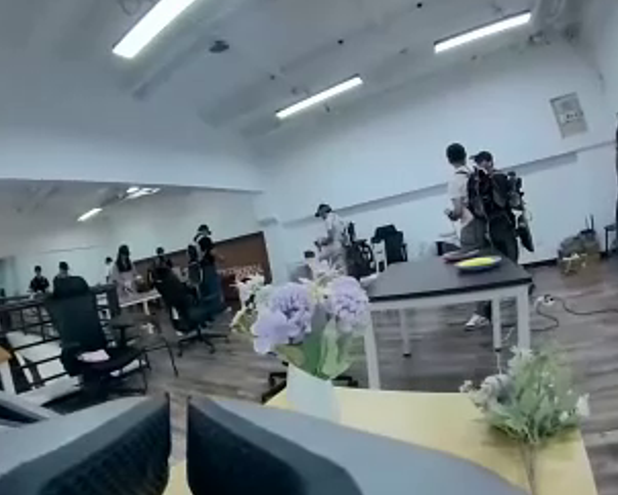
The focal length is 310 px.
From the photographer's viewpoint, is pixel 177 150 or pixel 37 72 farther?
pixel 177 150

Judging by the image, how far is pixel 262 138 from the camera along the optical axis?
627.9 cm

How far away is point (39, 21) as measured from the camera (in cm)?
185.9

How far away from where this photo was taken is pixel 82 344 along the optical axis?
6.740 ft

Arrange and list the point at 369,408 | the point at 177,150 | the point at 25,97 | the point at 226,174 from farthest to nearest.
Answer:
1. the point at 226,174
2. the point at 177,150
3. the point at 25,97
4. the point at 369,408

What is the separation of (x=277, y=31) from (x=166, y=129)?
6.702 feet

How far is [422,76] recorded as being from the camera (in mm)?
5270

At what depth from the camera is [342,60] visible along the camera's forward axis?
456.2cm

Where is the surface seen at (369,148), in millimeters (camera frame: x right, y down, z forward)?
(1130, -1738, 5743)

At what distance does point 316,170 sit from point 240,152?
4.877 feet

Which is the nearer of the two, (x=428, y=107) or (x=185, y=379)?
(x=185, y=379)

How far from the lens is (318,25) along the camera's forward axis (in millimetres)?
3692

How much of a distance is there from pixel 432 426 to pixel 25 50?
4.35 m

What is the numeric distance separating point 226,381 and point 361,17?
15.126ft

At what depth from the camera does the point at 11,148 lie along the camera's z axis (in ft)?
6.41

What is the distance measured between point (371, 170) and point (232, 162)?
8.144ft

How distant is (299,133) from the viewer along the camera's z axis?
6.07 m

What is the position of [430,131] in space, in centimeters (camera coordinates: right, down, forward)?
(212.3, -187.5, 536.1)

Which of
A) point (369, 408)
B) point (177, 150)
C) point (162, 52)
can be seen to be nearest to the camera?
point (369, 408)

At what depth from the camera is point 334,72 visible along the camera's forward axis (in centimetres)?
479.3

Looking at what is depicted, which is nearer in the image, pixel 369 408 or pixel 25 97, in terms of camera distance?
pixel 369 408

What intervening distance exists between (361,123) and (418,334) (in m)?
3.88

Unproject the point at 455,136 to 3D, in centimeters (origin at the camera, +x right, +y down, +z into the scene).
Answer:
(248.9, -176.0, 523.4)
